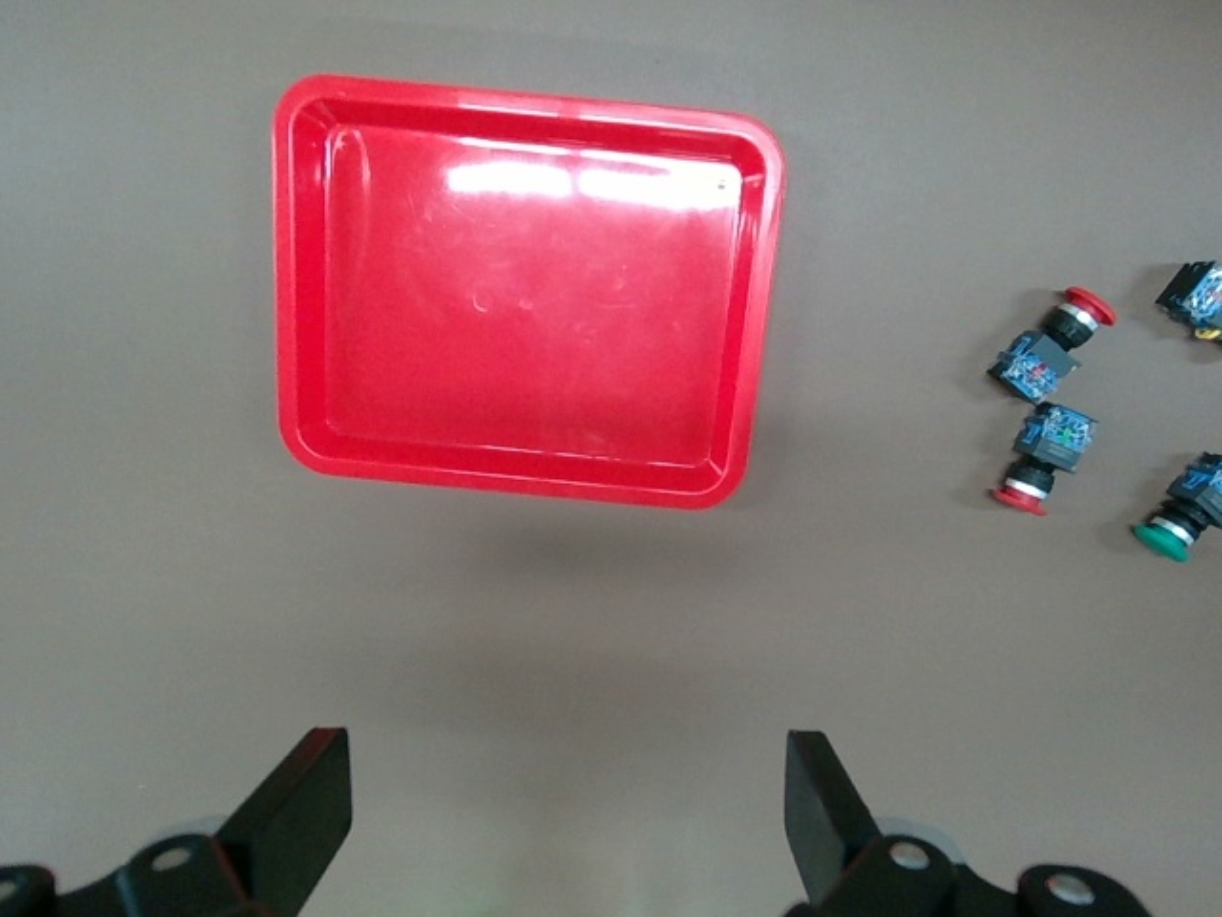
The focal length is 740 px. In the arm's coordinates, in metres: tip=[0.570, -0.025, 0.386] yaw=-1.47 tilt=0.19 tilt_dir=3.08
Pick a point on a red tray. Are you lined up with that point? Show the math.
Red tray: pixel (302, 266)
Going straight down, the gripper lands at: (618, 404)
Offset right in the image ≈ -0.213 m
Offset up in the image ≈ 0.103 m
Image right, in the arm's axes = (cos(yaw), sin(yaw)) = (cos(-1.47), sin(-1.47)) = (0.101, -0.995)
Image up, in the arm's axes = (-sin(yaw), cos(yaw)) = (0.995, 0.101)
Move = offset right × image right + offset up × image up = -0.213 × (0.101, -0.995) + 0.103 × (0.995, 0.101) = (0.081, 0.222) m
Goal = tip + move = (0.570, -0.025) + (0.081, 0.222) = (0.651, 0.197) m
Length of the move = √(0.081² + 0.222²) = 0.236 m
Lined up (within 0.02 m)? 0.236 ≥ 0.02, so no
